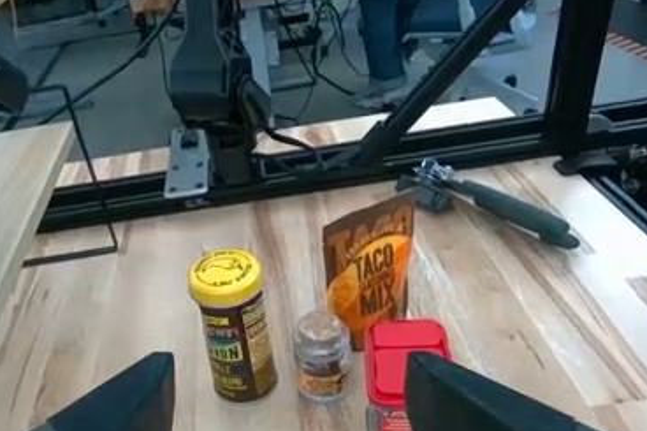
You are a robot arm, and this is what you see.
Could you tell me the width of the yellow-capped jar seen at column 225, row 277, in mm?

41

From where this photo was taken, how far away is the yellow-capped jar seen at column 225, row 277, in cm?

36.6

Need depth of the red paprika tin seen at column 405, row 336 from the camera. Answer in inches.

13.4

